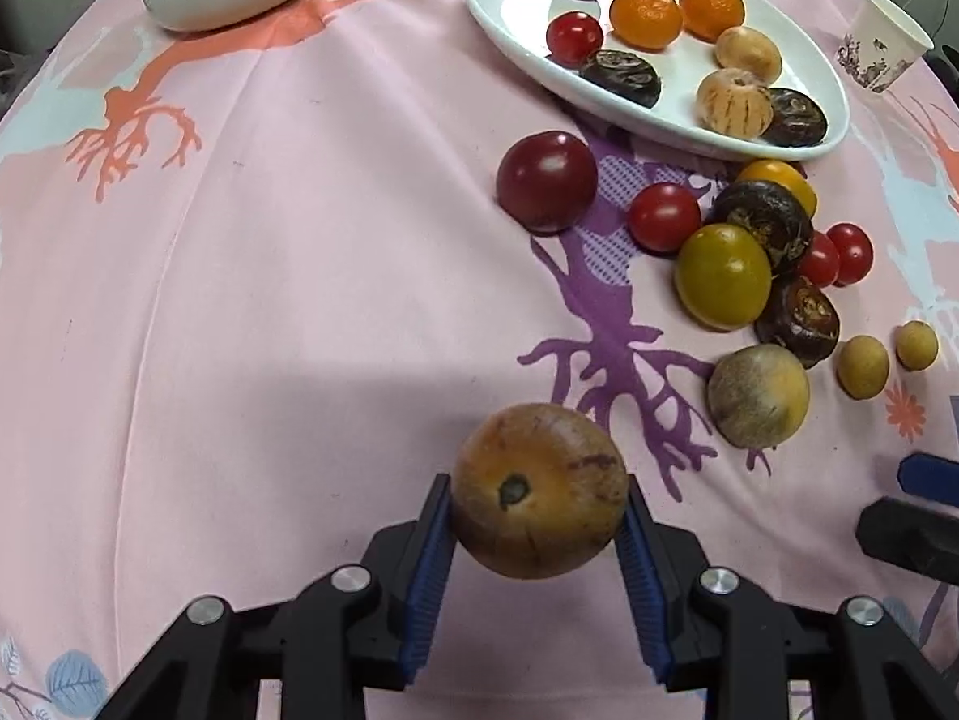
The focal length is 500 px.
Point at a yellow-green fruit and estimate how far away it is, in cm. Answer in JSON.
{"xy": [724, 275], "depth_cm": 17.3}
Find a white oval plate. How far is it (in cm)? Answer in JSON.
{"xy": [517, 19], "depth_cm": 24.9}
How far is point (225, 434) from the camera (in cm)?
14.9
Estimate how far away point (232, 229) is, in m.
0.17
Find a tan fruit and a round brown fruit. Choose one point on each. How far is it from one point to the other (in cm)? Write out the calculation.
Tan fruit: pixel (758, 396), depth ≈ 16.2 cm
Round brown fruit: pixel (538, 490), depth ≈ 9.9 cm
Offset in the image plane ≈ 7.9 cm
Depth offset = 16.2 - 9.9 = 6.3 cm
Straight-line distance = √(offset in the image plane² + depth offset²) = √(7.9² + 6.3²) = 10.1 cm
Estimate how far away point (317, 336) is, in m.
0.17
